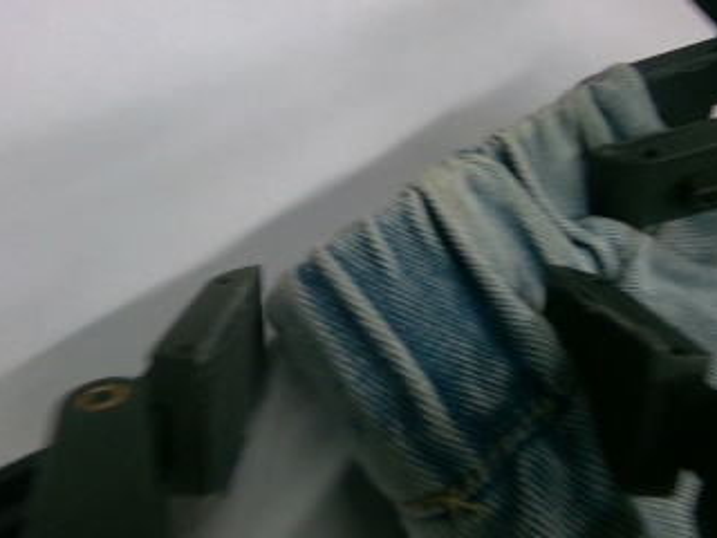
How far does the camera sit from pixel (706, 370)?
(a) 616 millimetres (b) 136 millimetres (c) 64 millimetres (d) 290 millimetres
c
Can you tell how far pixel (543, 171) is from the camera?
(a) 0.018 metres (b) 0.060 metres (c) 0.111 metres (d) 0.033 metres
c
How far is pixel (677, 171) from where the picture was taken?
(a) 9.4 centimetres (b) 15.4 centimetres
a
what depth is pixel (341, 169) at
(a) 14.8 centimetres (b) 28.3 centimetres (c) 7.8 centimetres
a
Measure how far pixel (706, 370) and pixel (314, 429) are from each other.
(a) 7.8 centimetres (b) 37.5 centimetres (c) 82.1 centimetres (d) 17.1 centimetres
a
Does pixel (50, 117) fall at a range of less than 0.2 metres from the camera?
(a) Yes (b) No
a
